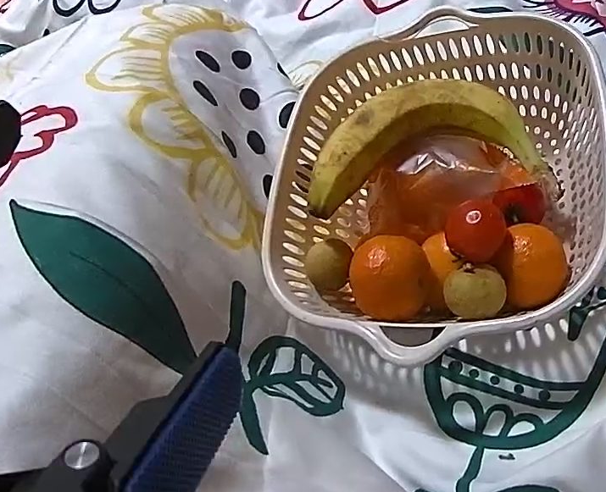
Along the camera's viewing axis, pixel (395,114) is 0.249 m out.
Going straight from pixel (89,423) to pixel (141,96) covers 0.179 m.
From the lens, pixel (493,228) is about 0.219 m away.
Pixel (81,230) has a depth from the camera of 0.190 m.
